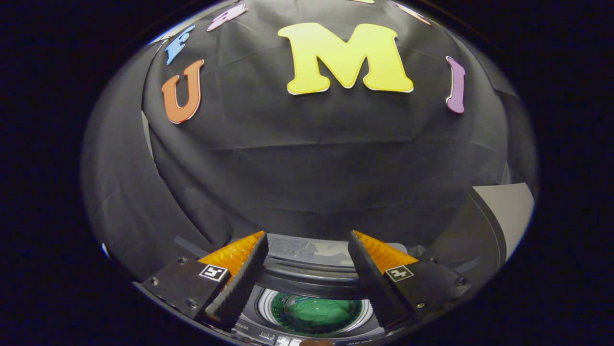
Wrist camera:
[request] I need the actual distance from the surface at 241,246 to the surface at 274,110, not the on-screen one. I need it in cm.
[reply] 31.6 cm
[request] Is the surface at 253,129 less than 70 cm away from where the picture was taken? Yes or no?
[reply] yes
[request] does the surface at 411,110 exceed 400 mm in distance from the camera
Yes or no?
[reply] no
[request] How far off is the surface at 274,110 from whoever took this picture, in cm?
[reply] 31.4 cm
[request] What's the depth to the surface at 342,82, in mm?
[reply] 255 mm
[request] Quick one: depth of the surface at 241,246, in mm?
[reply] 109 mm
